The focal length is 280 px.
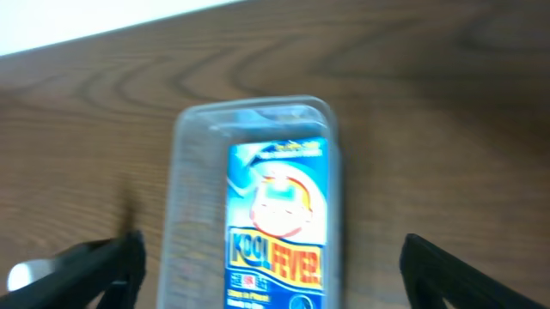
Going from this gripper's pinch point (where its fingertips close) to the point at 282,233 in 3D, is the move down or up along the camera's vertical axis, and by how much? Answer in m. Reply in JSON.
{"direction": "down", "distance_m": 0.037}

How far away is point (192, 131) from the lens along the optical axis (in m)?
0.23

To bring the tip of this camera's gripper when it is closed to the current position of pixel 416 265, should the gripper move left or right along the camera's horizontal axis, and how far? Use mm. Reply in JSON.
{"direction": "right", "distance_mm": 46}

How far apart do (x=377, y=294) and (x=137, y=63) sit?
426 millimetres

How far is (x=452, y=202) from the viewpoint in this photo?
9.27 inches

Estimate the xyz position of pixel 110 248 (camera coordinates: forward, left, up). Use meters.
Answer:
(0.077, 0.045, -0.027)

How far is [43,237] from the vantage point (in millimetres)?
432

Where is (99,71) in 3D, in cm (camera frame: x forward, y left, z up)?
(44.5, 27.9, 13.2)

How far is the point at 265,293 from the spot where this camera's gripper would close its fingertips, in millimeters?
179

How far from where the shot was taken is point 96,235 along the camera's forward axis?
15.30 inches

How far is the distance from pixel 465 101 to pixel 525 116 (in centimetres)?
4.4

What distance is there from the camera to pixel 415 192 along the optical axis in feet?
0.81

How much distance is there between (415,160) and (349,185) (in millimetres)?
63

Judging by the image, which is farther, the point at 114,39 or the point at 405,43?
the point at 114,39

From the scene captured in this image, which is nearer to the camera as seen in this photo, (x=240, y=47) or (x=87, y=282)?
(x=87, y=282)

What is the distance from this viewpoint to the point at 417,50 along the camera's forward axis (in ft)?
0.87

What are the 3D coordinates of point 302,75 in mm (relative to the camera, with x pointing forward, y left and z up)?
(308, -34, 86)

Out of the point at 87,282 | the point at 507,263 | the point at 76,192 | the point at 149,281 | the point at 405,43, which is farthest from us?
the point at 76,192

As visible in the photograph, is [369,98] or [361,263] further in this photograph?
[369,98]

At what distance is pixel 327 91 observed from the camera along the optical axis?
29.4 cm

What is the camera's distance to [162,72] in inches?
15.38

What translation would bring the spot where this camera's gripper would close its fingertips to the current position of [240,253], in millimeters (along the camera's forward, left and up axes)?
(169, 30, -60)

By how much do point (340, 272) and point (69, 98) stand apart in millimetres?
498

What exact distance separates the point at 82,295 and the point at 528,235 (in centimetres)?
28.6

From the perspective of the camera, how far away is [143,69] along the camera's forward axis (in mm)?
406

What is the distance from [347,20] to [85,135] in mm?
413

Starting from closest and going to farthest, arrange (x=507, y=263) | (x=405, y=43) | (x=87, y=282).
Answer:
(x=87, y=282), (x=507, y=263), (x=405, y=43)
